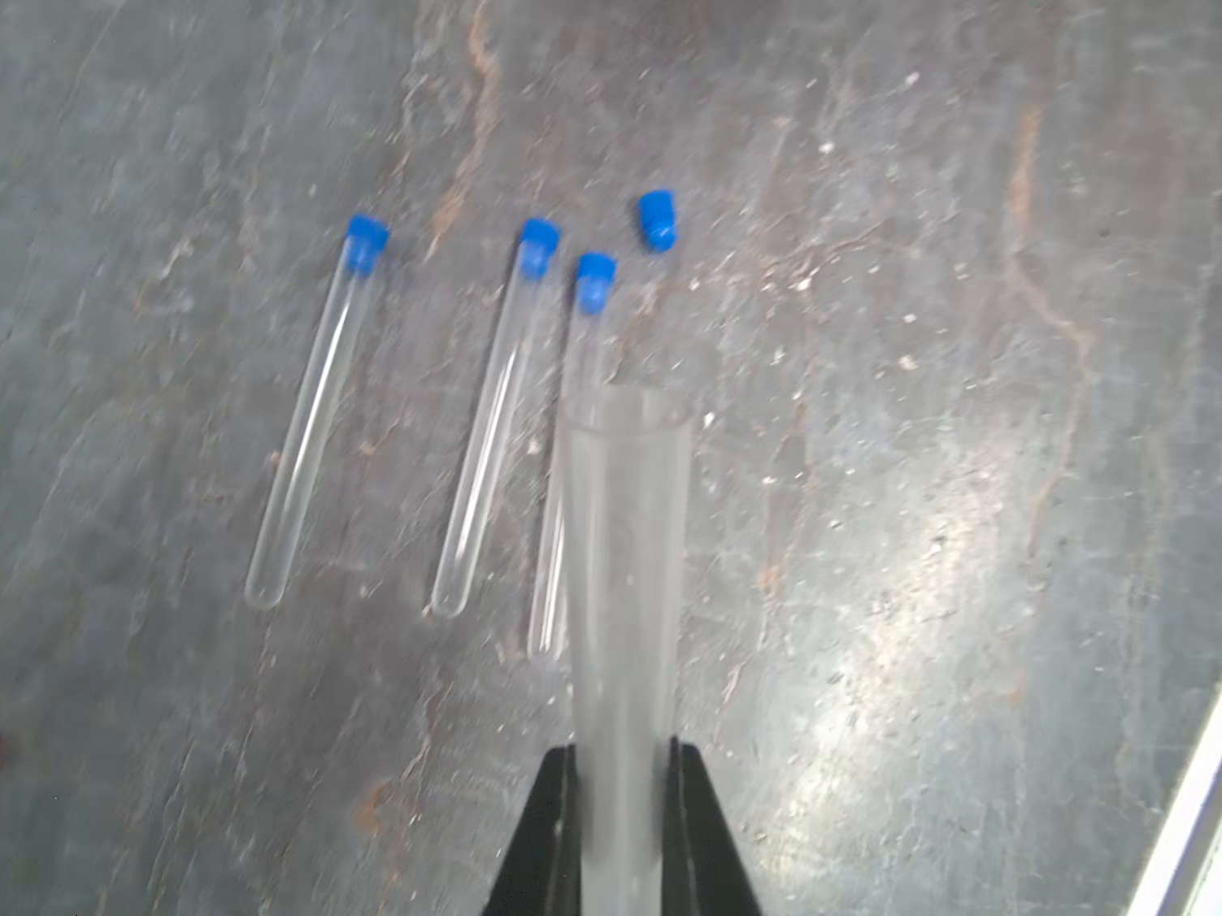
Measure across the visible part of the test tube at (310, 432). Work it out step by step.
True size ~ 16.3 cm
Opposite edges: (259, 607), (374, 219)
Size in pixels = sqrt((374 - 259)**2 + (607 - 219)**2) = 405 px
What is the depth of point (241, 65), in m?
0.268
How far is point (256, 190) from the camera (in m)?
0.257
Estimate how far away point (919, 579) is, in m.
0.220
